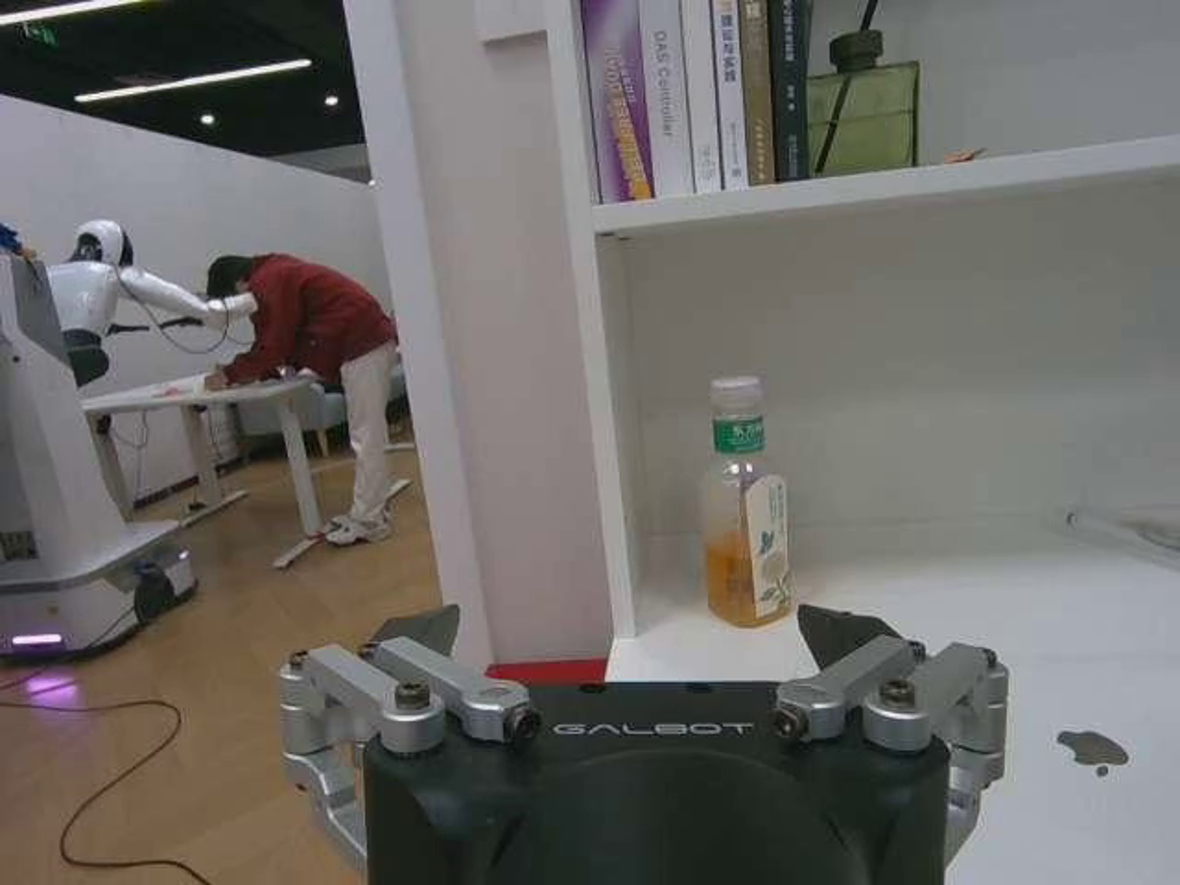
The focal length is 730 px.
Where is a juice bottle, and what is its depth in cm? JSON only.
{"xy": [743, 493], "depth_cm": 57.1}
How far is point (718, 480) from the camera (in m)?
0.585
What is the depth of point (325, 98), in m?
5.970
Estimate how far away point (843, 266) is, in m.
0.730
